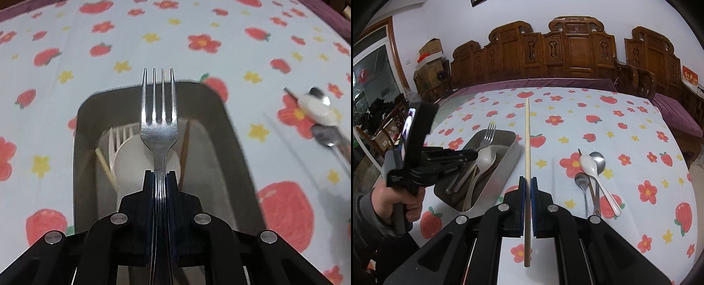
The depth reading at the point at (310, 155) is 213 millimetres.
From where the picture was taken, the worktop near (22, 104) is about 232 millimetres away.
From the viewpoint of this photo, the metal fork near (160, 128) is 147 millimetres away.
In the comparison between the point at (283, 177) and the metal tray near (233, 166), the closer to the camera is the metal tray near (233, 166).
